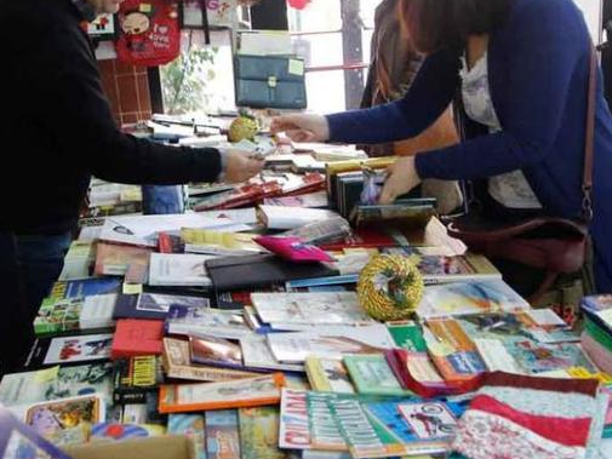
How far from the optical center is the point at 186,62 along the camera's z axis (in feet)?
14.1

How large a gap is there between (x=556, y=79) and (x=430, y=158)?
0.99 feet

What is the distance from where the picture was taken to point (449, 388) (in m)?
1.24

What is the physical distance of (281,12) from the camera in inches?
164

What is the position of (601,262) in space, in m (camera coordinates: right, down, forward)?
(0.65, 0.07, 1.77)

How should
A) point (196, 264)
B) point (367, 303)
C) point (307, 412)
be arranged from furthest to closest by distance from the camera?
point (196, 264)
point (367, 303)
point (307, 412)

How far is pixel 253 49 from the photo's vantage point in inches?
138

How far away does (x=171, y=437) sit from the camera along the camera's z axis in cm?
90

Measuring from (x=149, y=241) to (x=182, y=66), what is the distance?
8.16ft

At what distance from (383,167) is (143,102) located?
226 cm

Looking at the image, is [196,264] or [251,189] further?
[251,189]

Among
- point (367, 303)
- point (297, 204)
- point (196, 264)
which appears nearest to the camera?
point (367, 303)

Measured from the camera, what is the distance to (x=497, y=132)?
1.66m

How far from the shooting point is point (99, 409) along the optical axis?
3.91ft

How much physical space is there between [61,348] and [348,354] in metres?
0.52

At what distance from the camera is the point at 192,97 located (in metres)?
4.38

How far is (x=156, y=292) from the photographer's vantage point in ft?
5.51

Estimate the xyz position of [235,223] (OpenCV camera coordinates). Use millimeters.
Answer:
(-194, -17, 2175)

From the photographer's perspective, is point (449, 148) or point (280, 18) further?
point (280, 18)

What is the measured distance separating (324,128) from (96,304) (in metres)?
0.87

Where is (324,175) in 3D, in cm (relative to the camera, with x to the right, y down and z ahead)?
(6, -18, 261)

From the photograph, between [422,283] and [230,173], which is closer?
[422,283]

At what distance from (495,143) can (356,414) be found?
0.72 m
